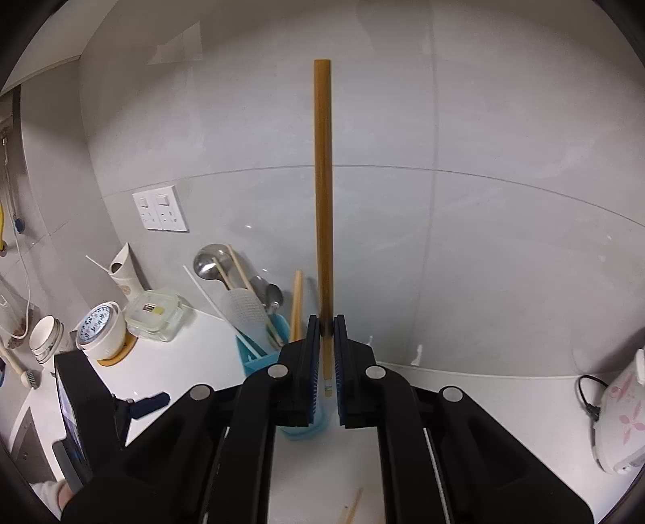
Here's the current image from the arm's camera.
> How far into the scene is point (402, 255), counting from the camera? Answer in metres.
0.283 m.
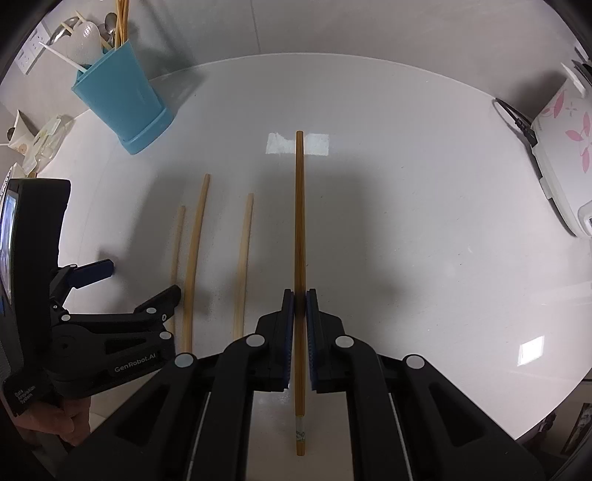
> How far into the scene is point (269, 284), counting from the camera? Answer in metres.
0.172 m.
